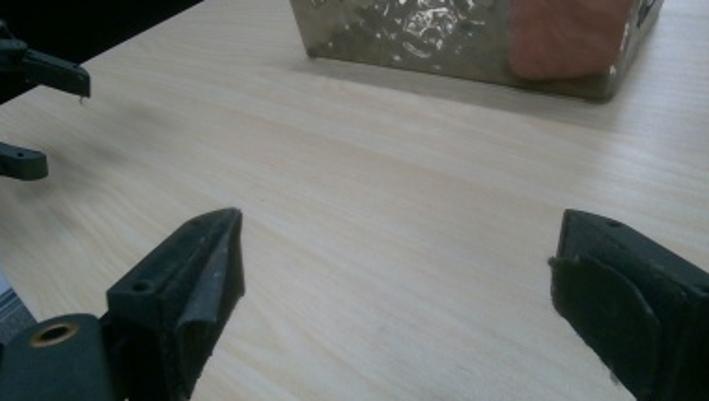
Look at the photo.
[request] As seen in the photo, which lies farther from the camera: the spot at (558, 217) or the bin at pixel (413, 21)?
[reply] bin at pixel (413, 21)
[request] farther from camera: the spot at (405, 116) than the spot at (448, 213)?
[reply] yes
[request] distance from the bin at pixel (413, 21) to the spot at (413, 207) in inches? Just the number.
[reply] 6
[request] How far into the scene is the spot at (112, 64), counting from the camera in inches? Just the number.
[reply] 19
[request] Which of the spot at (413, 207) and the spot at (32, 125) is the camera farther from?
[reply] spot at (32, 125)
